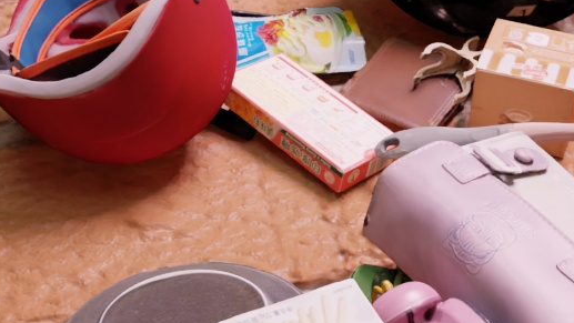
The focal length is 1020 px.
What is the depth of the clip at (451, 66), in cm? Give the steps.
Endpoints: (413, 86), (477, 36)
True span ≈ 7.5 cm
Apparent span = √((477 − 413)² + (86 − 36)²) = 81 px
Distance from the camera = focal length × true span / apparent span = 1020 × 7.5 / 81 = 94.4 cm
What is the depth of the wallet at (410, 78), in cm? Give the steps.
Endpoints: (342, 86), (472, 85)
True span ≈ 12.2 cm
Apparent span = √((472 − 342)² + (86 − 85)²) = 130 px
Distance from the camera = focal length × true span / apparent span = 1020 × 12.2 / 130 = 95.7 cm
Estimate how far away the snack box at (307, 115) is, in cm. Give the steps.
Endpoints: (241, 67), (377, 172)
True span ≈ 15.1 cm
Apparent span = √((377 − 241)² + (172 − 67)²) = 172 px
Distance from the camera = focal length × true span / apparent span = 1020 × 15.1 / 172 = 89.5 cm
